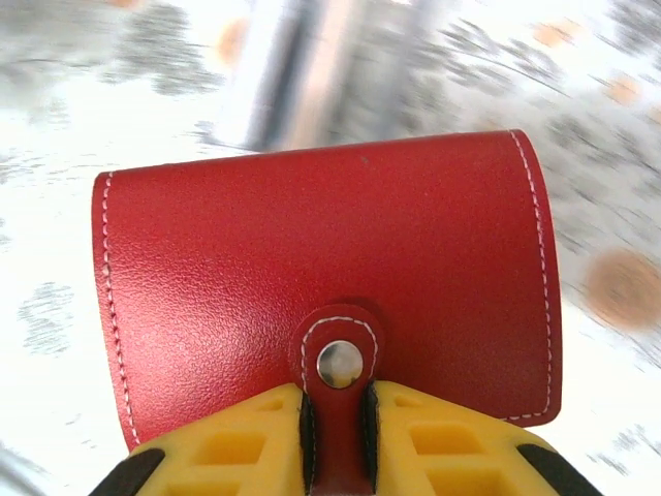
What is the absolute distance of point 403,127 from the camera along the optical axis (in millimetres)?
233

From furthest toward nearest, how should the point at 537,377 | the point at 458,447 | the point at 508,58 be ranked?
the point at 508,58 → the point at 537,377 → the point at 458,447

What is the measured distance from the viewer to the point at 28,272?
0.280 meters

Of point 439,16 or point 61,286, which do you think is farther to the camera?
point 61,286

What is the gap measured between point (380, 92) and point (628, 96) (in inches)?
5.15

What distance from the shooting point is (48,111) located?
0.938ft

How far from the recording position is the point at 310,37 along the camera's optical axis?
0.815ft

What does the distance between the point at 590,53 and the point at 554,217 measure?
9.1cm

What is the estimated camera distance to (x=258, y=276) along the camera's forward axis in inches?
3.51

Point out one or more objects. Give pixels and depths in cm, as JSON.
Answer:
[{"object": "card holder", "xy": [310, 269], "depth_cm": 8.9}]

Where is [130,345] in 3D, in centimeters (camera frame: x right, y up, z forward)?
(-4.5, -2.2, 9.0)

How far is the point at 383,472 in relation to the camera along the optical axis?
6.7cm

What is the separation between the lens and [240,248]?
0.089m

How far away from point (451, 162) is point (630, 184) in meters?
0.171

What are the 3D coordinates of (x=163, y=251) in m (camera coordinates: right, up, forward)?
(-0.038, -0.001, 0.090)

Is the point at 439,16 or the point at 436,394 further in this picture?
the point at 439,16

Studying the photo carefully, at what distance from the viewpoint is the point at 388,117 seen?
0.235 m

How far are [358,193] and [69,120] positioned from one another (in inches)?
11.09
